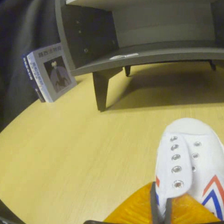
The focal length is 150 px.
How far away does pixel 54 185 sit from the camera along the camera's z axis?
0.689ft

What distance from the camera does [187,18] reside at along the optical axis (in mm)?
361

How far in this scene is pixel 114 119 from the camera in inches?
11.87

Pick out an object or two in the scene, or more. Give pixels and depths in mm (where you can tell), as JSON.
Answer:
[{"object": "wooden floor", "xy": [58, 153], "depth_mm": 273}, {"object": "white shoe", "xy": [193, 162]}]

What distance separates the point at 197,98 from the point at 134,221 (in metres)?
0.283

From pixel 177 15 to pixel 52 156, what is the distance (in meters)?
0.566

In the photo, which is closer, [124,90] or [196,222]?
[196,222]

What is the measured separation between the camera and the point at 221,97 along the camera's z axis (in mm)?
249

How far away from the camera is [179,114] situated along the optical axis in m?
0.247

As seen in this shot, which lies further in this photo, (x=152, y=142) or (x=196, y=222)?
(x=152, y=142)

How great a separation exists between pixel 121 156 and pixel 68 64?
0.748ft

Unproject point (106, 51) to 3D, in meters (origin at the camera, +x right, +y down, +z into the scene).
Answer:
(-0.029, -0.210, 0.426)

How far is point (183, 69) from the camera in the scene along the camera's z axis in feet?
1.438

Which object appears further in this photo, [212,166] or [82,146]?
[82,146]

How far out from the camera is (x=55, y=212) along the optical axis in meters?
0.165

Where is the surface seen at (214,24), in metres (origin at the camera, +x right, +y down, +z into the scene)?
(0.296, -0.362, 0.337)

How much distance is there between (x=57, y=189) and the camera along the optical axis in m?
0.200

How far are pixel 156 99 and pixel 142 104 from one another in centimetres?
3.3
